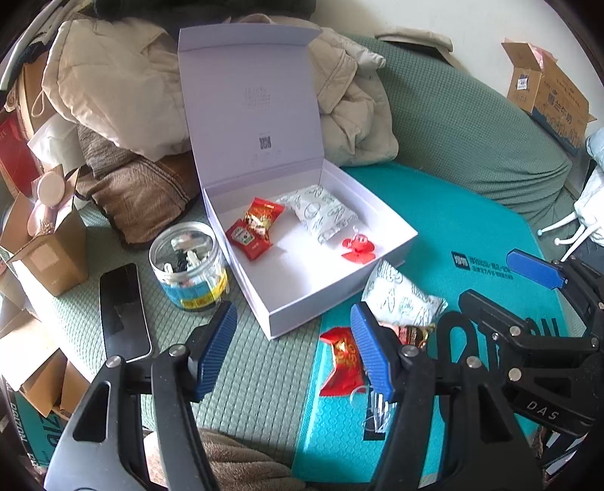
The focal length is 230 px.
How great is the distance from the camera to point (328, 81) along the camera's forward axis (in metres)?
0.419

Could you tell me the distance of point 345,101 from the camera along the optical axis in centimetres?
43.4

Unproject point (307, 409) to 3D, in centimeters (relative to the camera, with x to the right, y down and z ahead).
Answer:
(1.3, 16.6, 18.7)

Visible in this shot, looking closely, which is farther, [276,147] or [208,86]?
[276,147]

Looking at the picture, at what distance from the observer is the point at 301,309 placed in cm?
22.2

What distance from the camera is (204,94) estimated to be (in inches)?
10.55

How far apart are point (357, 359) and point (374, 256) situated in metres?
0.156

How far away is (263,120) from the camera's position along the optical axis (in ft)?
1.069

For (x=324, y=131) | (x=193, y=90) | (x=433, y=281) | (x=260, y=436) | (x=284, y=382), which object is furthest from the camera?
(x=324, y=131)

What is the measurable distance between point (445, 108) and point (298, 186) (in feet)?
1.498

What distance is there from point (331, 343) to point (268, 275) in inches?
4.79

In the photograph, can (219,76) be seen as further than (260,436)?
Yes

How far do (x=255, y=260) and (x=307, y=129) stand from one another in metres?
0.240

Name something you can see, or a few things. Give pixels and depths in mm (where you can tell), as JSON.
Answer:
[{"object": "white box", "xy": [339, 287], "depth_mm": 238}, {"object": "ketchup sachet", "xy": [247, 238], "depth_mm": 311}, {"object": "red trinket", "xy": [358, 249], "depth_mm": 309}, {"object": "white patterned packet", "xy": [321, 215], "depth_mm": 314}, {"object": "clear jar", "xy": [188, 260]}]

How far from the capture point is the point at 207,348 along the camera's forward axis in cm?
7.8

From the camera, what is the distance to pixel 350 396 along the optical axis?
0.187 m

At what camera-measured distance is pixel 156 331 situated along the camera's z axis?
0.736ft

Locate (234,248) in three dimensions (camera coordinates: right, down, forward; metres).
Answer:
(-0.083, 0.009, 0.314)
